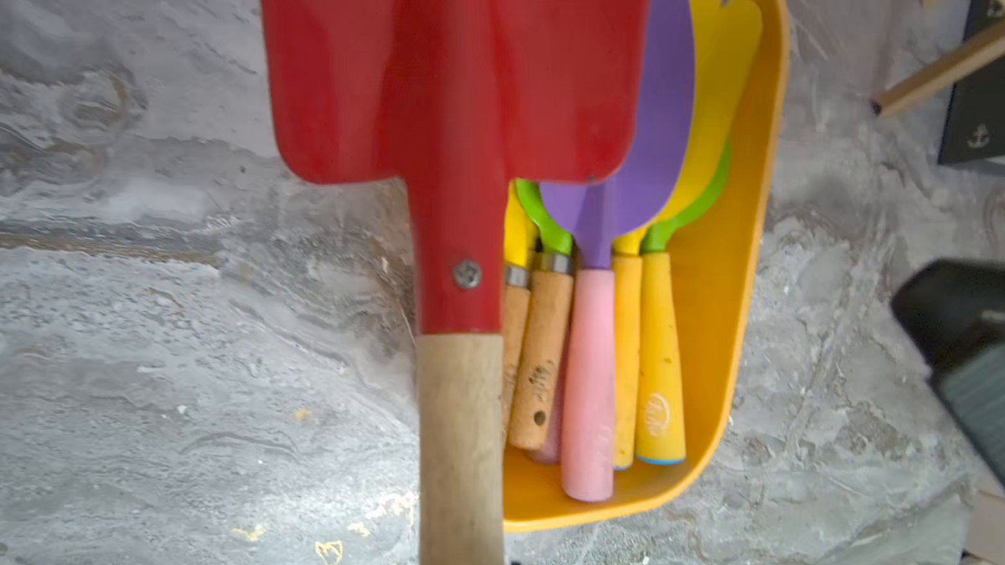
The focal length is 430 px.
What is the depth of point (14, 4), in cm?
15.2
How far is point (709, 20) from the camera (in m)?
0.182
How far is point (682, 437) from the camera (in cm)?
22.2
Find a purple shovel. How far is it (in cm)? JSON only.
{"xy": [602, 210], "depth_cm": 18.9}
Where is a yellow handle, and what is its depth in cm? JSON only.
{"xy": [661, 407], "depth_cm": 21.9}
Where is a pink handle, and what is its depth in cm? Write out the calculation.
Location: (589, 413)
Endpoints: (565, 384), (614, 386)
Size in pixels = sqrt((614 - 565)^2 + (386 - 384)^2) = 49 px
Real size ≈ 2.3 cm
Depth = focal length * real size / size in pixels = 430 * 2.3 / 49 = 20.2 cm
